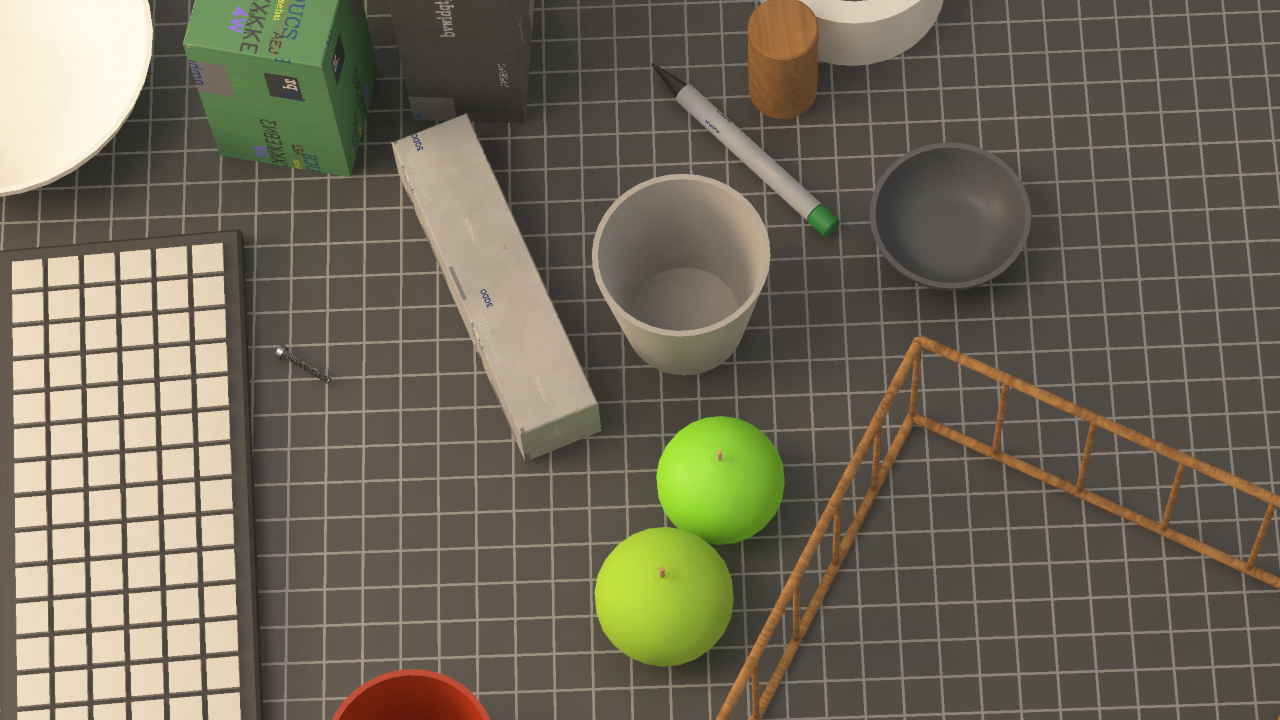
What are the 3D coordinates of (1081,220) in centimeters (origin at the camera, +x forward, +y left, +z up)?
(183.4, -23.3, 7.3)

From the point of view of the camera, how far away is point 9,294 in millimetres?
1825

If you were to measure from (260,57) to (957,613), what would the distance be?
448 mm

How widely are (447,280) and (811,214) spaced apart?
7.64 inches

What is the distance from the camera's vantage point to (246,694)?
173.5cm

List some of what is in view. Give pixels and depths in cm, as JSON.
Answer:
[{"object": "cylinder", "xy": [782, 58], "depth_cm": 180.0}, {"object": "cup", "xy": [682, 269], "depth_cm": 182.7}]

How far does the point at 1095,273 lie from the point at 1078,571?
166 mm

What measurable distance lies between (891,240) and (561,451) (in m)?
0.206

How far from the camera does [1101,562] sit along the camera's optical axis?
5.777 ft

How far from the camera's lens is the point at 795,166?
185.3 cm

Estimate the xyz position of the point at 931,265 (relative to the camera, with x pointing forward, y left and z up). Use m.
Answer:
(1.823, -0.153, 0.049)

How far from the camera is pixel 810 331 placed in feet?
5.956

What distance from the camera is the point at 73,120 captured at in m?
1.873

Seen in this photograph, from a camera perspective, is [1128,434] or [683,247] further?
[683,247]

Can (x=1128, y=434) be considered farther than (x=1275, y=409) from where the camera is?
No

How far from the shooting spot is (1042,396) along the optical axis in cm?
168.3

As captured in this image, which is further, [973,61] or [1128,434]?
[973,61]

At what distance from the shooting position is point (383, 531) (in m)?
1.781
